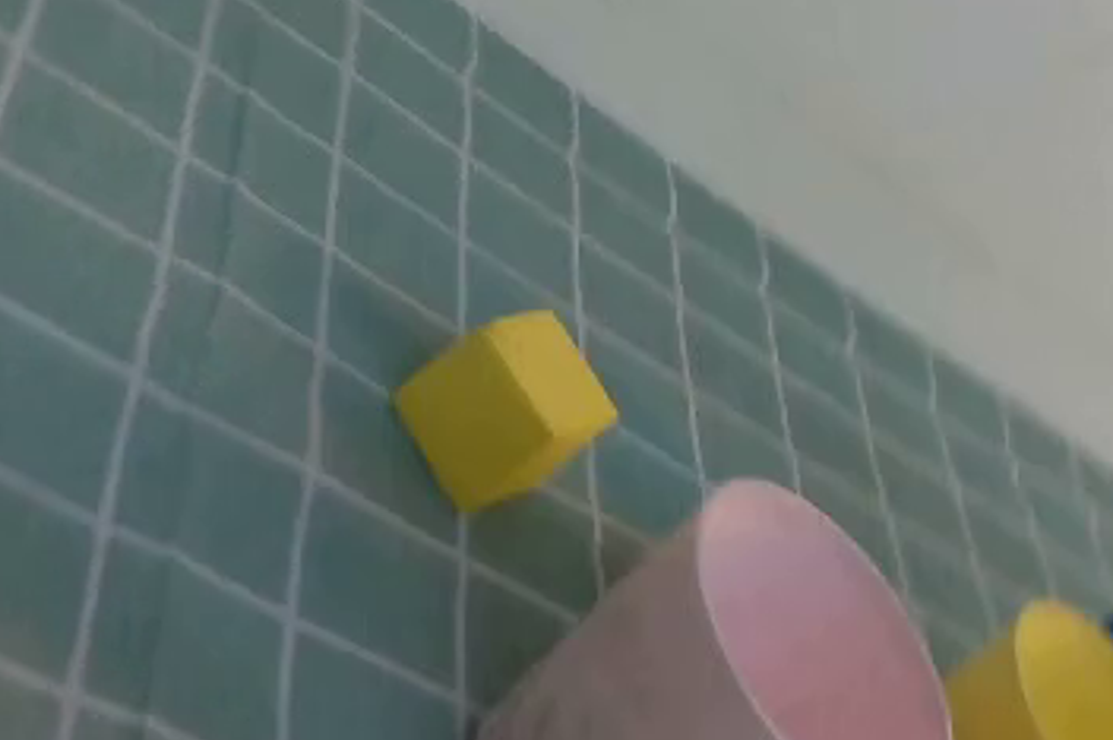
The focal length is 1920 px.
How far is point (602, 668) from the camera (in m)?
0.423
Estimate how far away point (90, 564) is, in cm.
38.0
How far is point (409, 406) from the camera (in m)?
0.487
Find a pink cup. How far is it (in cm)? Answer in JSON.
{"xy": [728, 738], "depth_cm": 39.9}
